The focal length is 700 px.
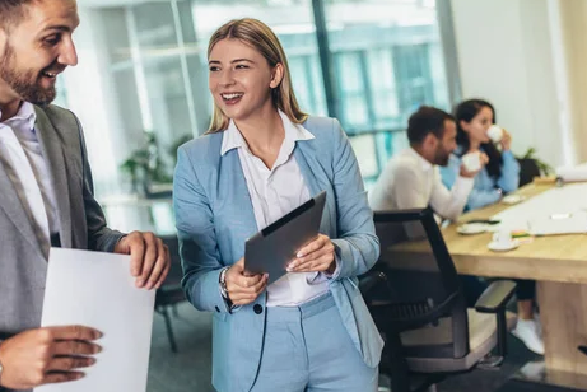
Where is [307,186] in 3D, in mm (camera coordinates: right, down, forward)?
(35, -24, 1762)

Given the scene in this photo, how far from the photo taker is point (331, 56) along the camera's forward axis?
497 centimetres

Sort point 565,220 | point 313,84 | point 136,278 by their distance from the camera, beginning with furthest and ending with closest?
point 313,84
point 565,220
point 136,278

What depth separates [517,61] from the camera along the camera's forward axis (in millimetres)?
5407

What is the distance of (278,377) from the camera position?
5.56ft

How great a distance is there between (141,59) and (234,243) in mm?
2027

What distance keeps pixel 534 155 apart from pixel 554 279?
3.29 meters

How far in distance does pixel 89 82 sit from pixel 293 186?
1.76 meters

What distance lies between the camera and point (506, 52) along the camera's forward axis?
5.41 metres

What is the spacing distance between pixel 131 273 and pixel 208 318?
2479 mm

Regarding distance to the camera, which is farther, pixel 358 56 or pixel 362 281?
pixel 358 56

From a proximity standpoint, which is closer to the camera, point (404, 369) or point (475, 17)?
point (404, 369)

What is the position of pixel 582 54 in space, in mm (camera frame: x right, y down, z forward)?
(2257, -1110, 5517)

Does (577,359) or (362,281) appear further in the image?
(577,359)

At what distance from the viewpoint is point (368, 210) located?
1.84 meters

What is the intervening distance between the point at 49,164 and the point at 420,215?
1406 mm

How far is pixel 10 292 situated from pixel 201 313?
8.29ft

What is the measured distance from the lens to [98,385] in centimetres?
125

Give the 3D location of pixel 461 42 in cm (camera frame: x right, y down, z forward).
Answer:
(132, -121, 553)

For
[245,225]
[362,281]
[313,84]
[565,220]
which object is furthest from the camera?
[313,84]

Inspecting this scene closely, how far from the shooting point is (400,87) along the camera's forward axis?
5435 millimetres

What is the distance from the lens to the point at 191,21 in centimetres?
382

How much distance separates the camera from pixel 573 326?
10.7 ft
